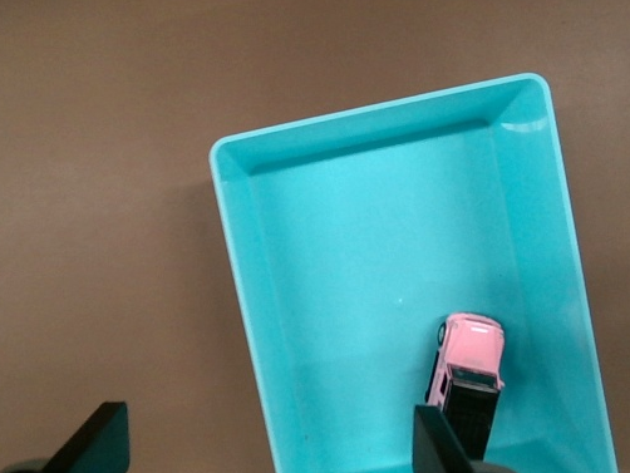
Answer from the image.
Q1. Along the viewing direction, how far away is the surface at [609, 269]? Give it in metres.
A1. 0.412 m

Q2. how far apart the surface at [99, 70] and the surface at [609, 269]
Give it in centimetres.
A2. 46.6 cm

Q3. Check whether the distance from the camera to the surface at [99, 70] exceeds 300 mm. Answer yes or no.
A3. yes

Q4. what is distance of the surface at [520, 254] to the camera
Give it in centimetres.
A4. 39.7 cm

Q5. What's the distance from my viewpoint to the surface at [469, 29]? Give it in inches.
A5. 15.9 in

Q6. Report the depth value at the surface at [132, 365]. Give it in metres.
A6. 0.423 m

